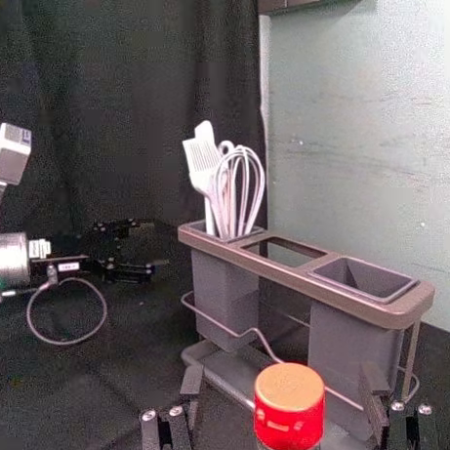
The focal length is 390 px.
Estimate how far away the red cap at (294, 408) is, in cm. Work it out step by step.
Actual size ≈ 2.7 cm
Opposite edges: (254, 408), (324, 408)
Apparent size = 324 - 254 = 70 px
Distance from the camera = focal length · actual size / apparent size = 390 · 2.7 / 70 = 15.0 cm
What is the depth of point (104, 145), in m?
0.819
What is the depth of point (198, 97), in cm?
89.2
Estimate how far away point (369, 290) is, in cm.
29.7
